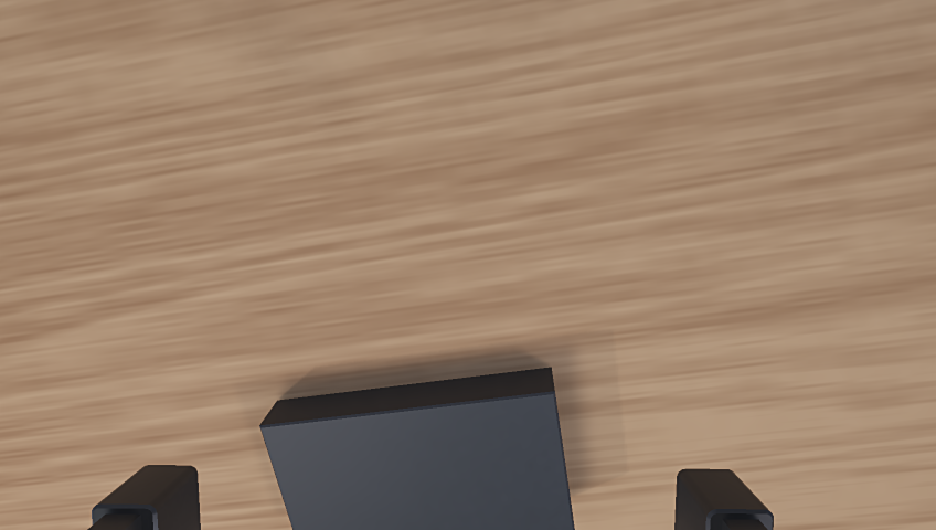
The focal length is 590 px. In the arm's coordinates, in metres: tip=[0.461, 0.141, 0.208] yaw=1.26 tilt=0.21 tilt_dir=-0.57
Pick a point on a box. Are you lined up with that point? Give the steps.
Box: at (424, 456)
Where the gripper would land: (474, 281)
Offset right in the image ≈ -0.019 m
Offset up in the image ≈ -0.069 m
Image right, in the arm's axes = (cos(yaw), sin(yaw)) = (cos(1.26), sin(1.26)) = (0.306, 0.952)
Image up, in the arm's axes = (-sin(yaw), cos(yaw)) = (-0.952, 0.306)
Move = offset right × image right + offset up × image up = -0.019 × (0.306, 0.952) + (-0.069) × (-0.952, 0.306) = (0.060, -0.039) m
Goal = tip + move = (0.461, 0.141) + (0.060, -0.039) = (0.521, 0.102) m
Distance to move = √(0.060² + (-0.039)²) = 0.072 m
Lined up (within 0.02 m)? 0.072 ≥ 0.02, so no
